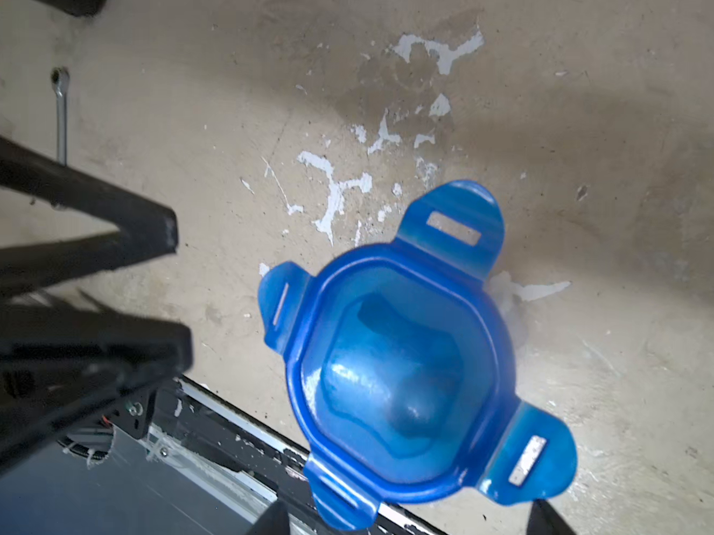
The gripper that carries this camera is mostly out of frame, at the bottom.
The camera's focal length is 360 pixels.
Prompt: In which direction and by how much should the end effector translate sideways to align with the blue lid located at [388, 333]?
Response: That's 0.7 centimeters to the left.

Prompt: what depth is the blue lid located at [388, 333] at
Response: Close to 12.3 centimeters.

